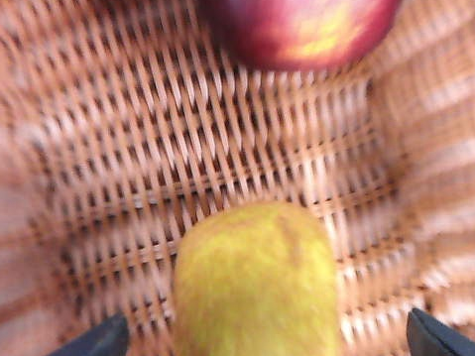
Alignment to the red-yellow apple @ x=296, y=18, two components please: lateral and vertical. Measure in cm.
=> right by 0.7, then up by 7.9
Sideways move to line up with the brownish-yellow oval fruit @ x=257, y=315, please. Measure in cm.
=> left by 0.4
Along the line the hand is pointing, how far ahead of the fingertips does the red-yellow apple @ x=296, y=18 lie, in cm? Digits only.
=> 4.1
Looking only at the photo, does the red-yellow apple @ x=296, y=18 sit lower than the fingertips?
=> no
